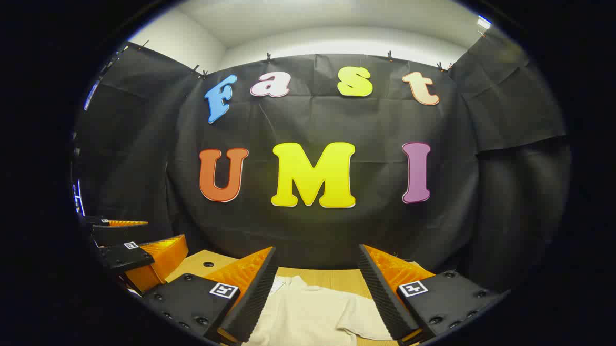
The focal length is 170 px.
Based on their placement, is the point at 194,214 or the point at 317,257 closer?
the point at 317,257

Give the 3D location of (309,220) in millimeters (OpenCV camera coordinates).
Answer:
(3, 234, 706)

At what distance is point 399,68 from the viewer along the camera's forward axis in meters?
0.747

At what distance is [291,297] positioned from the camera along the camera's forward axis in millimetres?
428

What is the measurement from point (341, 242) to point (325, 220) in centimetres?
13.4

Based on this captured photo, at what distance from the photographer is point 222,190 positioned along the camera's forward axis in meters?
0.778

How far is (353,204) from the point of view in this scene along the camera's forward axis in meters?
0.686

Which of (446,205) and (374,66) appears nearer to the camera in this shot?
(446,205)

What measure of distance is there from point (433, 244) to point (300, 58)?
1.411m

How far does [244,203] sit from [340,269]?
22.65 inches

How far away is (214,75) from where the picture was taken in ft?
2.790

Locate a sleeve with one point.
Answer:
[362,313]

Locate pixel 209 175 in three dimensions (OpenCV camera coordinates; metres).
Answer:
(-0.528, 0.018, 0.795)

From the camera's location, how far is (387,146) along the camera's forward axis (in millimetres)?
699

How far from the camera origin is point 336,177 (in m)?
0.709

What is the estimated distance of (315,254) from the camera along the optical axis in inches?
26.91

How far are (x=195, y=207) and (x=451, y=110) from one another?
159.6 cm
